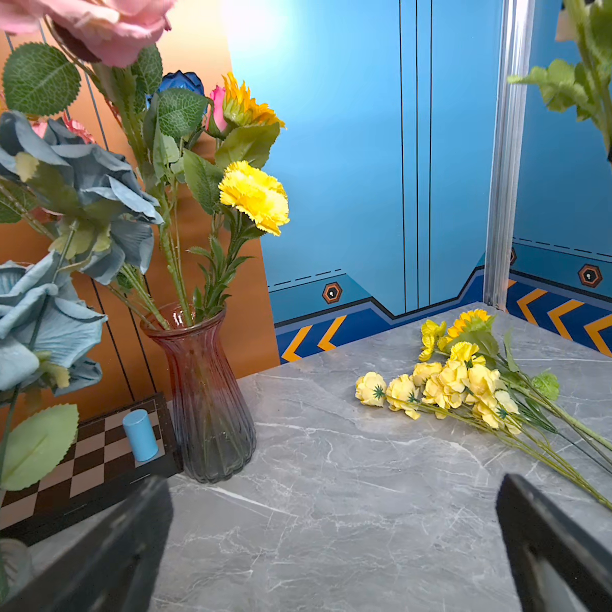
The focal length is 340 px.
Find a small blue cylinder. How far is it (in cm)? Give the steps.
Position in the image: (137, 426)
Edges: (133, 410), (148, 460)
Span in pixels = √((148 − 133)² + (460 − 410)²) = 52 px
Real span ≈ 6.7 cm
Distance = focal length × real span ÷ span in pixels = 340 × 6.7 ÷ 52 = 43.8 cm
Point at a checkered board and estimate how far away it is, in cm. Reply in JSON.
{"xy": [97, 475], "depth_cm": 44.0}
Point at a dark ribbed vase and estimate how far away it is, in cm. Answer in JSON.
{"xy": [209, 411], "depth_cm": 42.7}
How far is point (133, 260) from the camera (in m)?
0.246
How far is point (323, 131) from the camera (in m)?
0.632
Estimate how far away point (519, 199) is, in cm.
80.7
